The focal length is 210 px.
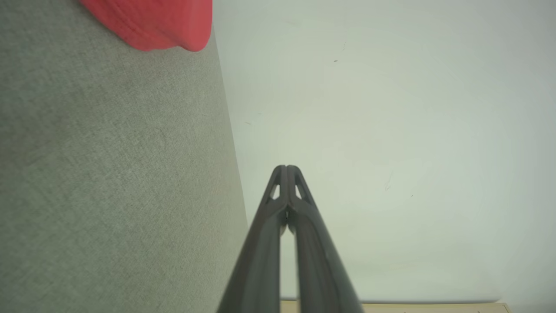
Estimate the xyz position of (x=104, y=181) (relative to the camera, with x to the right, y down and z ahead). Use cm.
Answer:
(-12.2, 1.1, 14.3)

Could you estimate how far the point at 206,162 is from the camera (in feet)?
1.032

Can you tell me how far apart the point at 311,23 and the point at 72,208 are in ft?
1.591

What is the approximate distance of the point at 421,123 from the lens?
1.670ft

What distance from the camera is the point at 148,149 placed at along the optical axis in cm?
18.4

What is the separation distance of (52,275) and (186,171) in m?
0.152

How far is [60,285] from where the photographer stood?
0.381ft

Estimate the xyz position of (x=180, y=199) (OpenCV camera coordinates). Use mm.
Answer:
(-112, 38, 239)

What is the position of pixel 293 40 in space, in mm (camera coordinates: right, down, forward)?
(32, -271, 449)

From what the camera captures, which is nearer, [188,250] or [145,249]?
[145,249]

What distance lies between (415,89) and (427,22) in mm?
131

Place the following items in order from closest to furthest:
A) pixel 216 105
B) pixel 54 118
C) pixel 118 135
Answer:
pixel 54 118 < pixel 118 135 < pixel 216 105

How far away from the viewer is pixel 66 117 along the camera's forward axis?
0.116m

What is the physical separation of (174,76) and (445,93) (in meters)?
0.557

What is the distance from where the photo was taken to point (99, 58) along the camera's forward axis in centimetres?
13.3

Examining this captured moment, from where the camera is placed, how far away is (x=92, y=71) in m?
0.129

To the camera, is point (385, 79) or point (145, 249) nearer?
point (145, 249)

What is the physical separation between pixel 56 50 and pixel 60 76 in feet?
0.046

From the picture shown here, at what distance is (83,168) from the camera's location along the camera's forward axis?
0.420 ft

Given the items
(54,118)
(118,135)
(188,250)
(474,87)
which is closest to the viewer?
(54,118)

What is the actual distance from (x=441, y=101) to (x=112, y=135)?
24.17 inches

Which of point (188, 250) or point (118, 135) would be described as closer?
point (118, 135)

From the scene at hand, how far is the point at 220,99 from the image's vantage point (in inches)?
15.08
